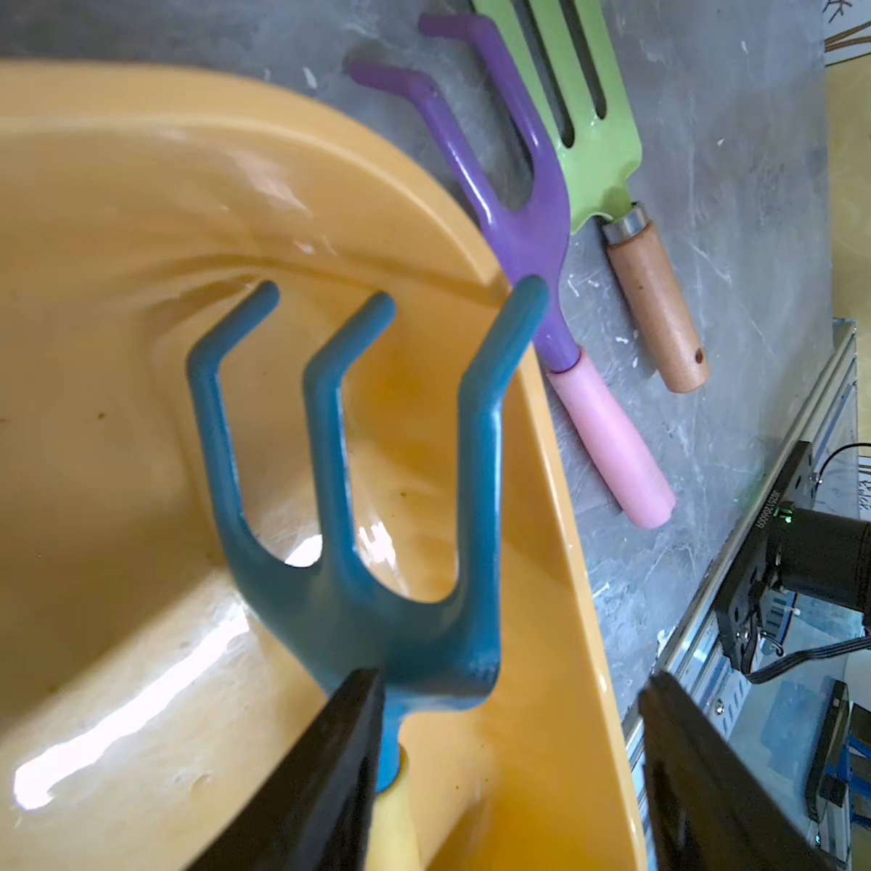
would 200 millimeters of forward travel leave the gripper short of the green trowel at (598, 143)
no
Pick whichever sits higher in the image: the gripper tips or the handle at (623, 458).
the handle at (623, 458)
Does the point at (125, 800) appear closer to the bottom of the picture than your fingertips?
yes
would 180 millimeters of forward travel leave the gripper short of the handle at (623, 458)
no
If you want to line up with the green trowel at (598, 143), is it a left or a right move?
right
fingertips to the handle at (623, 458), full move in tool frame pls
53 millimeters to the right / 22 millimeters down / 122 millimeters forward
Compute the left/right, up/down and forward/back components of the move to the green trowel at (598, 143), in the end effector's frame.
40 millimeters to the right / 94 millimeters up / 171 millimeters forward
